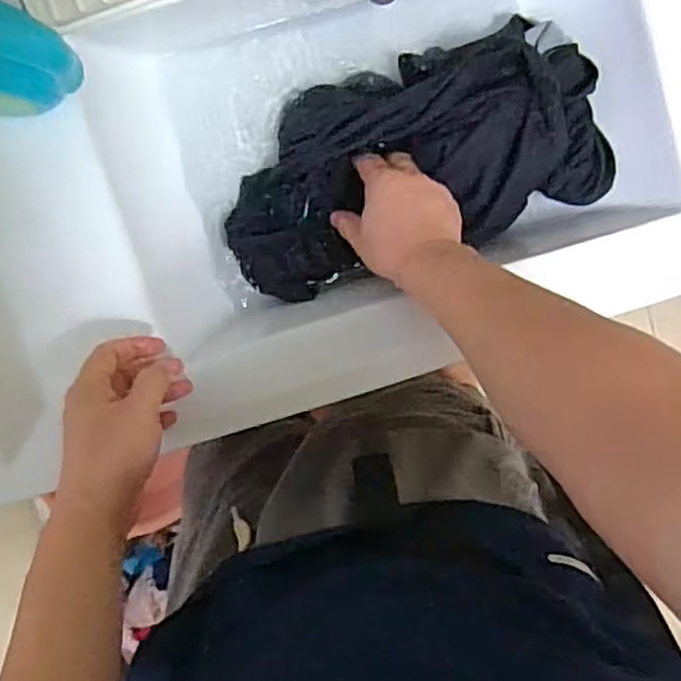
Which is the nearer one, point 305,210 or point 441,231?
point 441,231

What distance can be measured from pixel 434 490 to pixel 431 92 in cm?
33.8

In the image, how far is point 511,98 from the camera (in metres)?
0.607

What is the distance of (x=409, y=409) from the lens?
788 mm

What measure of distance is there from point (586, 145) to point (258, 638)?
0.494 metres

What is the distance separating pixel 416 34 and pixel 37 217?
1.312 feet

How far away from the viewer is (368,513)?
1.756 ft

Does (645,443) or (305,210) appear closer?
(645,443)

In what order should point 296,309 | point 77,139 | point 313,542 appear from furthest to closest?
point 296,309
point 77,139
point 313,542

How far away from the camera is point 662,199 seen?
2.095 ft

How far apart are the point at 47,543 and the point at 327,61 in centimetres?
50.0

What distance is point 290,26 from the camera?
0.680 m

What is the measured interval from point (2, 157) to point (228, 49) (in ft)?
0.766

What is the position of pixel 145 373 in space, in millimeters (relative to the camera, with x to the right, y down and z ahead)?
(-138, 22, 508)

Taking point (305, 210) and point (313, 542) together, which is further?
point (305, 210)

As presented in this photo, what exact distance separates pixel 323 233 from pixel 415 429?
211mm

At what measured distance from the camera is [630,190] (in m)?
0.661

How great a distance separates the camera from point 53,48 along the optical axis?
477 mm

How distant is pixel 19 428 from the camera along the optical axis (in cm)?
58.4

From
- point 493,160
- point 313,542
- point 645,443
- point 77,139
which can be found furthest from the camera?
point 493,160

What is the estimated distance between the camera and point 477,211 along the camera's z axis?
0.644 m

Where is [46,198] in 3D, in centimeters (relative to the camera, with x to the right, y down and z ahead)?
(-24.1, -11.7, 57.9)

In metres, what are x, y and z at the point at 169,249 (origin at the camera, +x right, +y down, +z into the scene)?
(-0.160, -0.086, 0.664)
